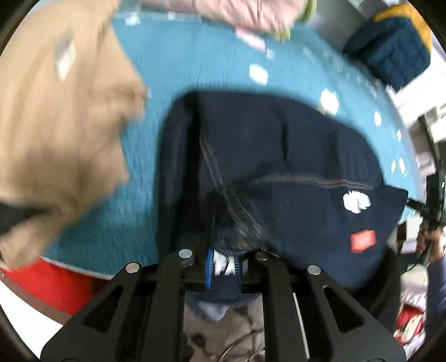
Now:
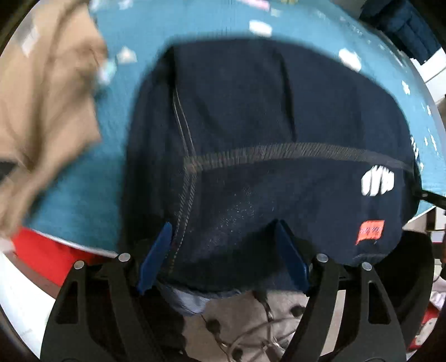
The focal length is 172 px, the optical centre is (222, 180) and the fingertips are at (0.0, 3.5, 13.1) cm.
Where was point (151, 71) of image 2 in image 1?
[172, 112]
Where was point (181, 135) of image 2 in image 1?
[210, 171]
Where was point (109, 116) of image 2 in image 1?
[134, 155]
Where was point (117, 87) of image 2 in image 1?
[137, 126]
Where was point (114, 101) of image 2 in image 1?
[136, 140]
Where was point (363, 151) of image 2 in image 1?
[342, 179]
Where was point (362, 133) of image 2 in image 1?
[341, 166]
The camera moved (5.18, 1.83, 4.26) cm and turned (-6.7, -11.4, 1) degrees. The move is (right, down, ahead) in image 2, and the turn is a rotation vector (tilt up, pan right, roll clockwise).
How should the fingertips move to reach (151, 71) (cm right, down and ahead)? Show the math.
Match in image 1: (172, 112)
Lens distortion: too large to triangulate
Depth ~ 15.2 cm
Right of the camera ~ -8.0 cm
Down from the camera ~ -12.3 cm
Offset = (right, down, depth) - fingertips = (-8.0, -12.3, 15.2) - (0.0, 3.5, 13.1) = (-8.0, -15.8, 2.1) cm
Between the fingers? no
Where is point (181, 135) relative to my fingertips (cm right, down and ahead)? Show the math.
Match in image 1: (210, 171)
Lens distortion: small
Without the rotation = (210, 171) rotated by (6.7, 11.4, -1) degrees = (244, 150)
Shift in x = 244 - 181 = 63 px
Pixels from centre = 244 - 222 = 22 px
Depth = (focal length * move right - pixels from centre * move ahead) / shift = (172 * 5.18 - 22 * 4.26) / 63 = (890.96 - 93.72) / 63 = 797.24 / 63 = 12.7 cm
Right of the camera ~ -3.2 cm
Down from the camera ~ -3.5 cm
Offset = (right, down, depth) - fingertips = (-3.2, -3.5, 12.7) - (0.0, 3.5, 13.1) = (-3.2, -7.0, -0.4) cm
Between the fingers? no
